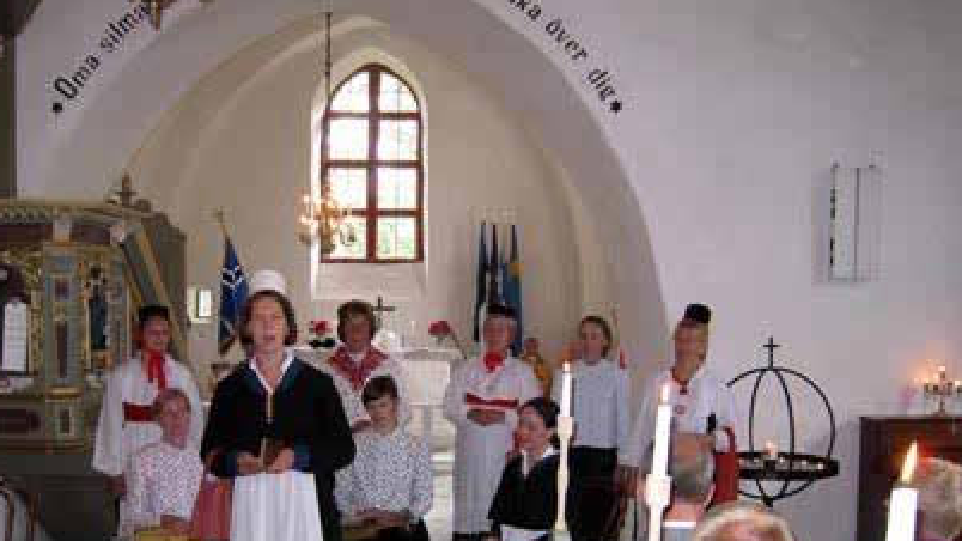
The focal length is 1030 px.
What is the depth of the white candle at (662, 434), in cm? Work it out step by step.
Edges: (666, 379), (658, 476)
Physical size: about 19.1 cm
Apparent size = sqrt((666 - 658)^2 + (476 - 379)^2) = 97 px
Distance = focal length * physical size / apparent size = 1030 * 19.1 / 97 = 202.8 cm
